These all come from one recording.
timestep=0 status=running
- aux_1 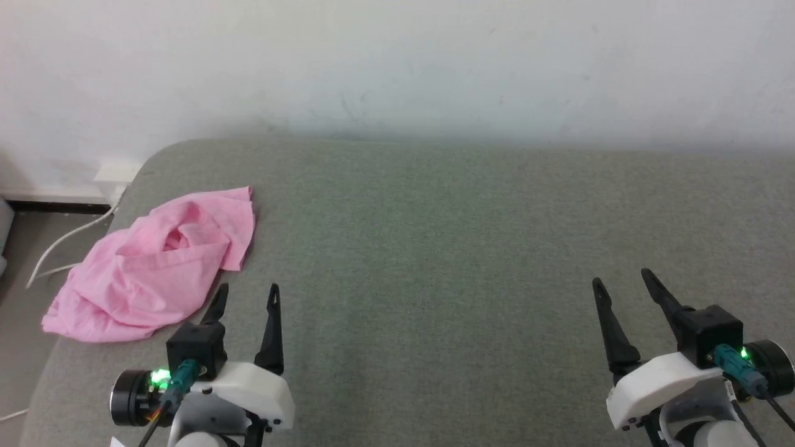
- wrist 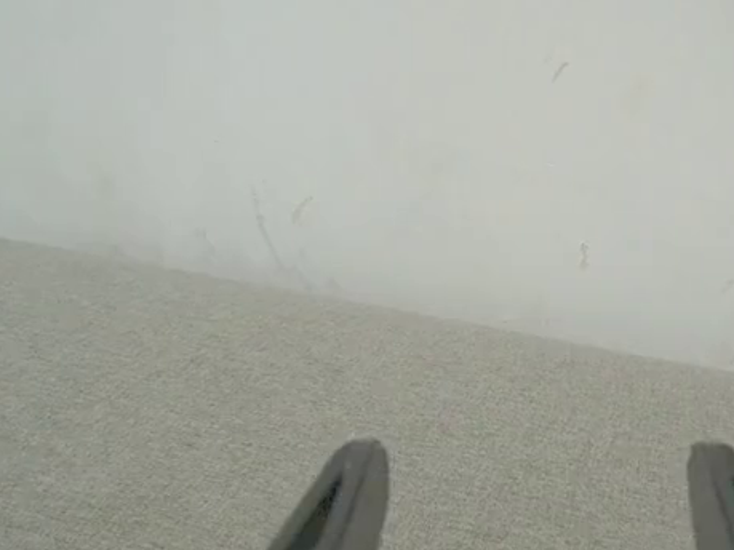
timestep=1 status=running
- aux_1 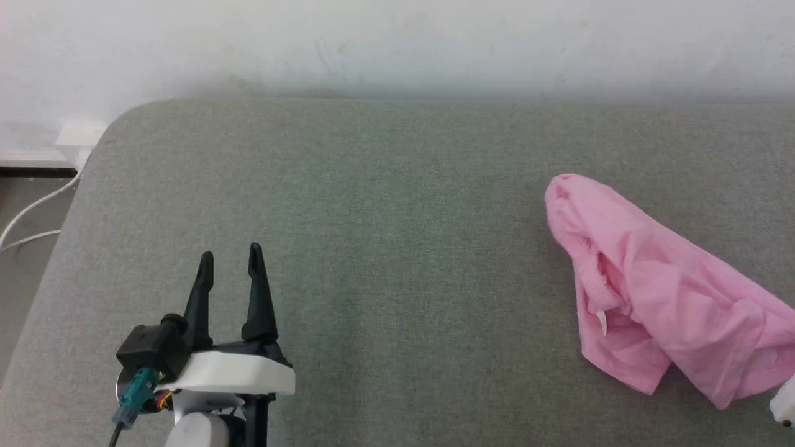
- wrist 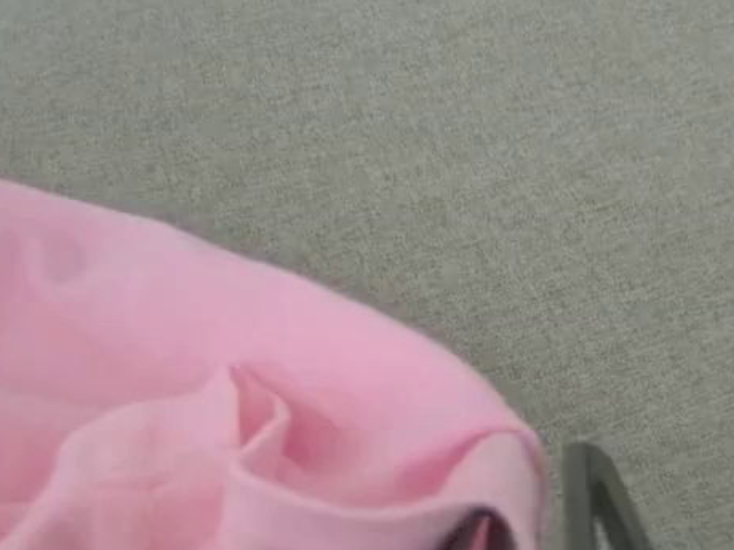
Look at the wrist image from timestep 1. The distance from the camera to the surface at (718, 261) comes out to 20 centimeters.
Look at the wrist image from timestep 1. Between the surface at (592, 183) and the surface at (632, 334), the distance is 5 centimeters.
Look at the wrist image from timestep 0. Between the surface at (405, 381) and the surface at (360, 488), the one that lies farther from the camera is the surface at (405, 381).
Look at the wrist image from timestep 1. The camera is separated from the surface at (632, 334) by 19 centimeters.
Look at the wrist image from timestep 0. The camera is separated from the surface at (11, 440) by 37 centimeters.
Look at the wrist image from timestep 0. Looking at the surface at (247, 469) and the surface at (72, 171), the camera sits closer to the surface at (247, 469).
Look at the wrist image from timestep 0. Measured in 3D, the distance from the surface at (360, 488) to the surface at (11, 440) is 31 centimeters.
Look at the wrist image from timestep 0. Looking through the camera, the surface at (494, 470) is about 33 centimeters away.
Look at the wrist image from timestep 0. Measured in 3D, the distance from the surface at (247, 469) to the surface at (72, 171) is 48 centimeters.
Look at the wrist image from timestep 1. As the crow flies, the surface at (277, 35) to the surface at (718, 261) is 17 centimeters.
